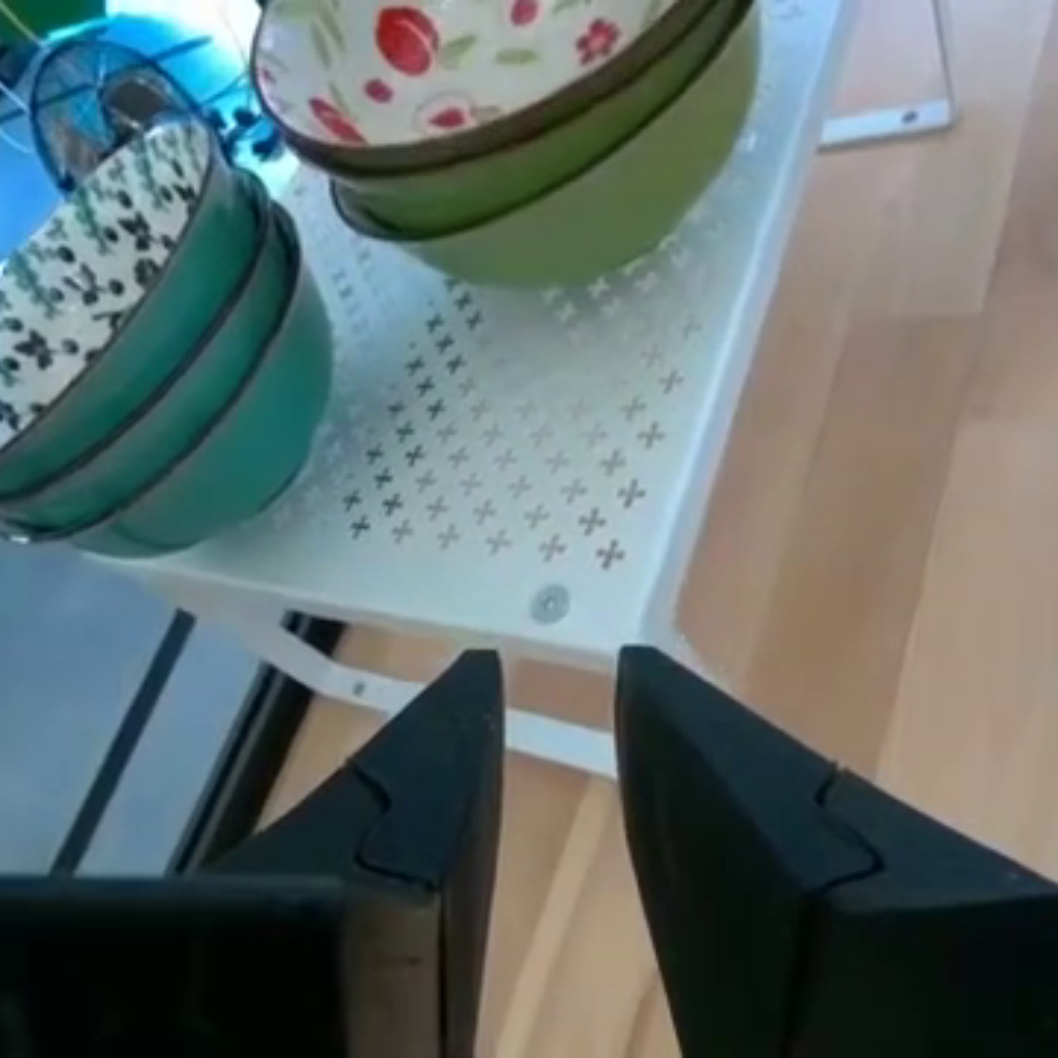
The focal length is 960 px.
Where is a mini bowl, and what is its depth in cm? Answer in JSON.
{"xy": [171, 415], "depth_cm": 22.3}
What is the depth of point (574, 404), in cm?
25.0
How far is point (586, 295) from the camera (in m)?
0.27
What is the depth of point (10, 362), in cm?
28.8
